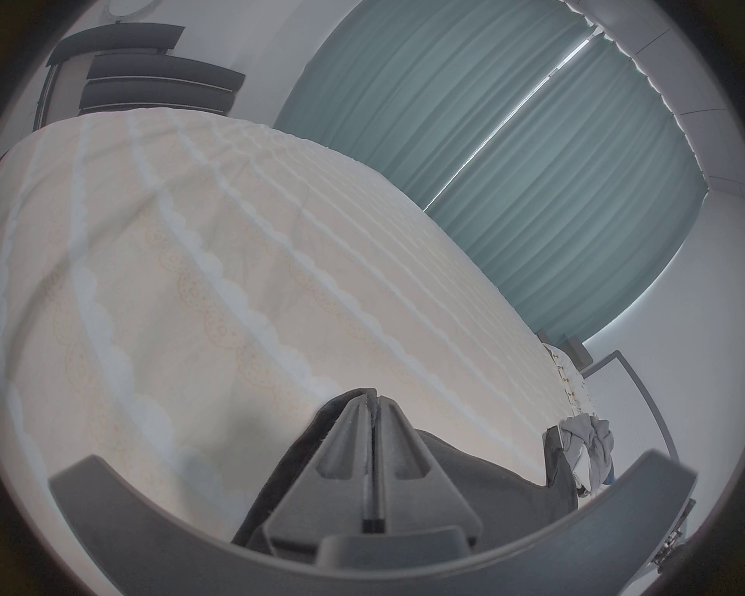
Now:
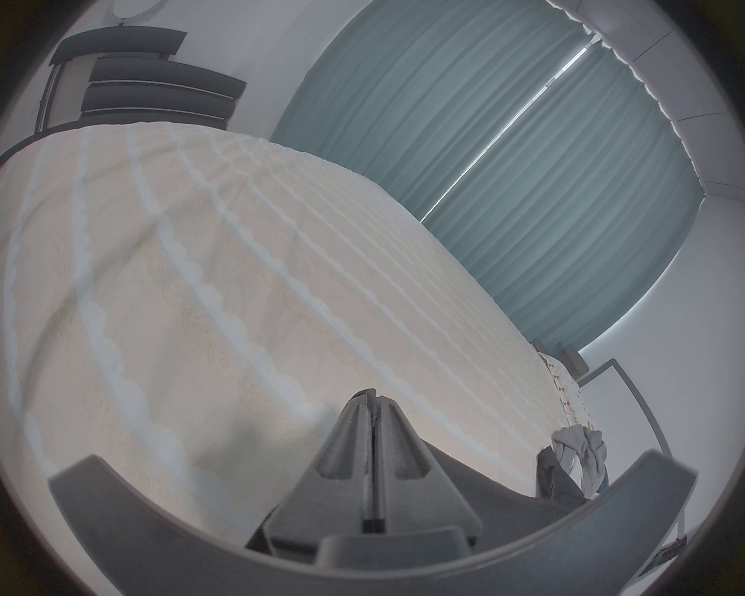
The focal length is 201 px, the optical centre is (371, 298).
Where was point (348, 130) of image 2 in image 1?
[348, 121]
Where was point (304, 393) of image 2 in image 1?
[310, 366]
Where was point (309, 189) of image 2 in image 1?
[312, 172]
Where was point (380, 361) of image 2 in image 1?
[390, 337]
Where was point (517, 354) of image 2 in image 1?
[522, 343]
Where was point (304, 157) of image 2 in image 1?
[305, 144]
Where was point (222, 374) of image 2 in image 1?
[219, 342]
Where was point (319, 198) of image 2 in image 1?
[322, 180]
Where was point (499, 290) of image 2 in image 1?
[502, 280]
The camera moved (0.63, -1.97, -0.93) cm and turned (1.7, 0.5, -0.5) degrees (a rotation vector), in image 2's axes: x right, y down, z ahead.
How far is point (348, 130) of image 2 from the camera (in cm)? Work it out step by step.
Same point in image 1: (348, 121)
Lens distortion: too large to triangulate
Depth: about 131.0 cm
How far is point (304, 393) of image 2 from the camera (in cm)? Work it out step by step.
Same point in image 1: (310, 366)
Lens distortion: too large to triangulate
Depth: about 12.6 cm
